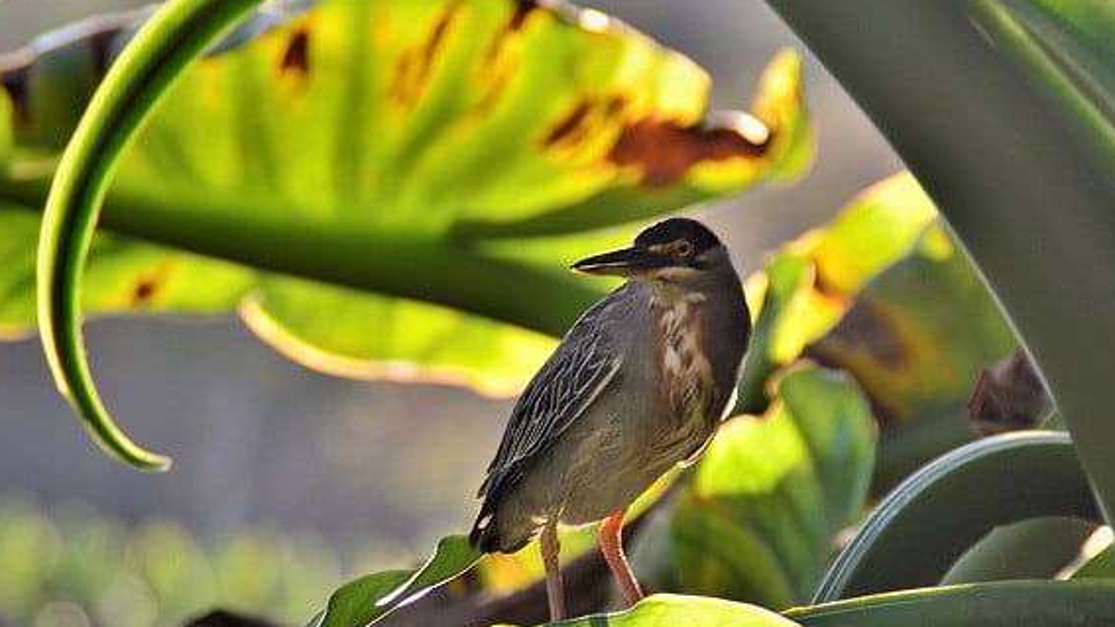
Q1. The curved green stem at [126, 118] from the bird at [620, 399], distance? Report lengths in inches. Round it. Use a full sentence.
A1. In the real scene, the curved green stem at [126, 118] and the bird at [620, 399] are separated by 18 in, point to point.

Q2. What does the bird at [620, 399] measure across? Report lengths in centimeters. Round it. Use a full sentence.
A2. Measured across, the bird at [620, 399] comes to 12 cm.

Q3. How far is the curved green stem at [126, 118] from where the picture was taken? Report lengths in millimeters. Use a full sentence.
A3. Looking through the camera, the curved green stem at [126, 118] is about 1826 mm away.

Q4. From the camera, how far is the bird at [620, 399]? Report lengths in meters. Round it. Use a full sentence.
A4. The range from the camera to the bird at [620, 399] is 1.66 m.

